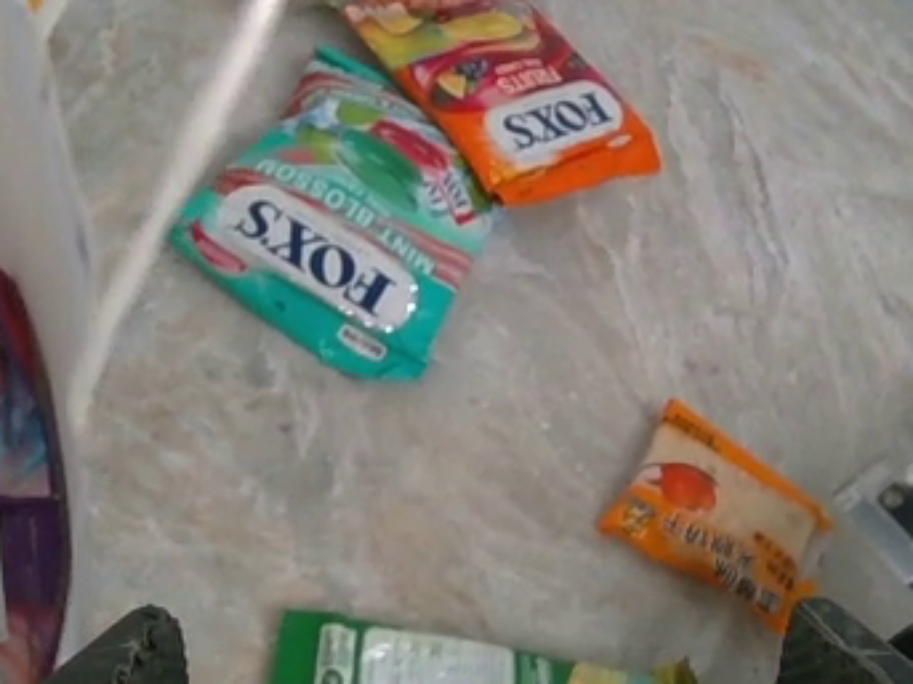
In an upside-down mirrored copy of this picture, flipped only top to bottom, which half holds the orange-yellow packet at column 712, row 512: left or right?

right

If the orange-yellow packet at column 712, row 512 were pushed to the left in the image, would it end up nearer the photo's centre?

yes

